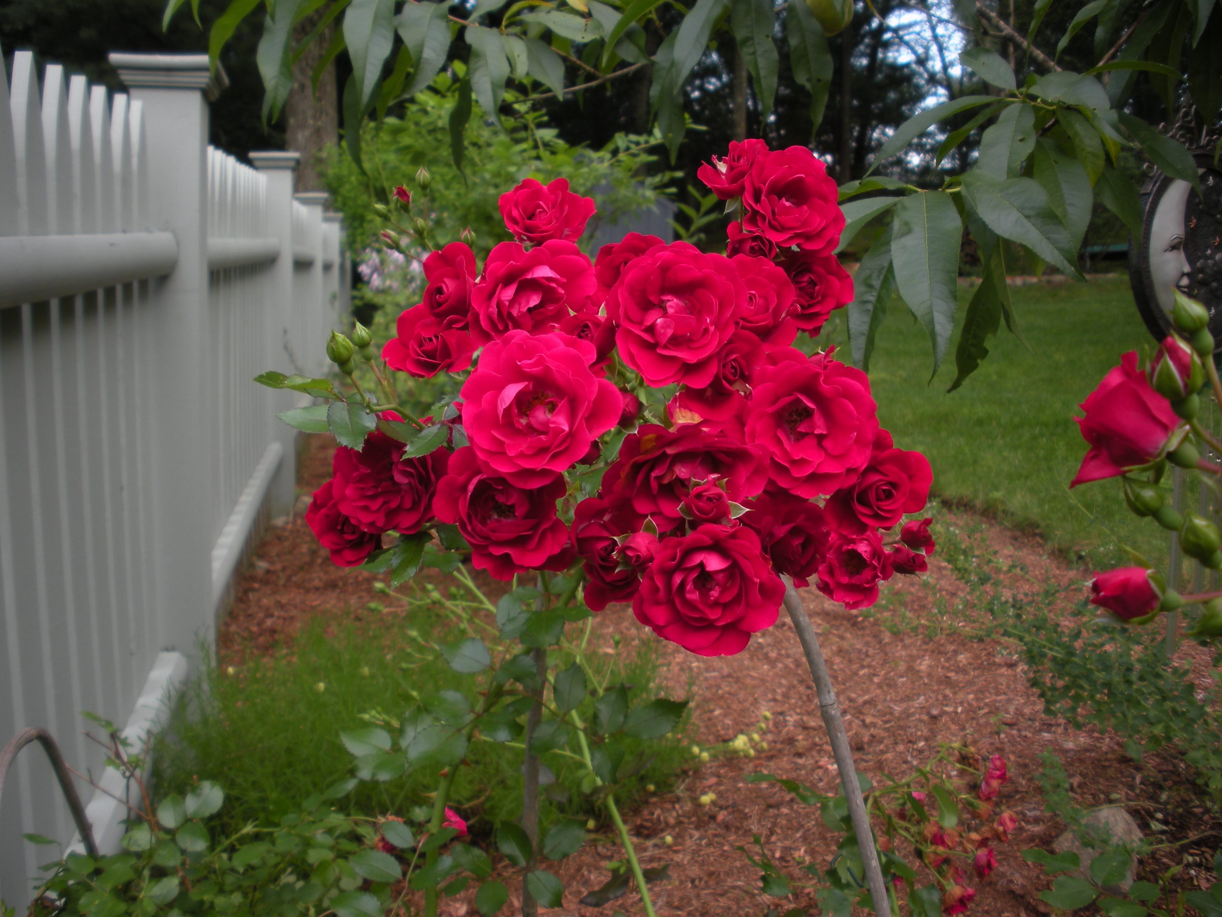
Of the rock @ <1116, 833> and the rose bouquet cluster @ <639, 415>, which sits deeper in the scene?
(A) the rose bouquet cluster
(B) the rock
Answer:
B
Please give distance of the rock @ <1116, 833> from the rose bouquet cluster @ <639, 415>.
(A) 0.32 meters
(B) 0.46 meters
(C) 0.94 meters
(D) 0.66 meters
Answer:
C
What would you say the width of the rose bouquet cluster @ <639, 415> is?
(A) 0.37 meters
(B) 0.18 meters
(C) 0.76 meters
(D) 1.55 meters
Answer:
A
